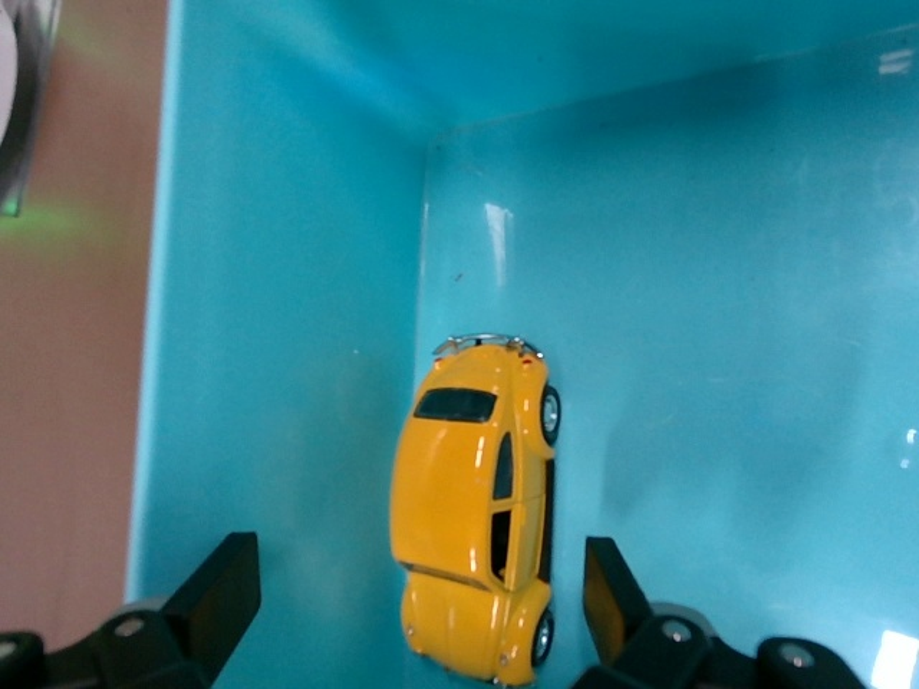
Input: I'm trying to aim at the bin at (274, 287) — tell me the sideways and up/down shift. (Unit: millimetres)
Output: 42 millimetres to the left and 77 millimetres up.
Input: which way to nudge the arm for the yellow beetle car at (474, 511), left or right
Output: Right.
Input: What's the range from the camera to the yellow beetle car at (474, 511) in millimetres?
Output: 157 millimetres.
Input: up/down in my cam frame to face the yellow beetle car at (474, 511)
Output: Up.
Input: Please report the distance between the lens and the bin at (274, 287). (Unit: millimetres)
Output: 157 millimetres.
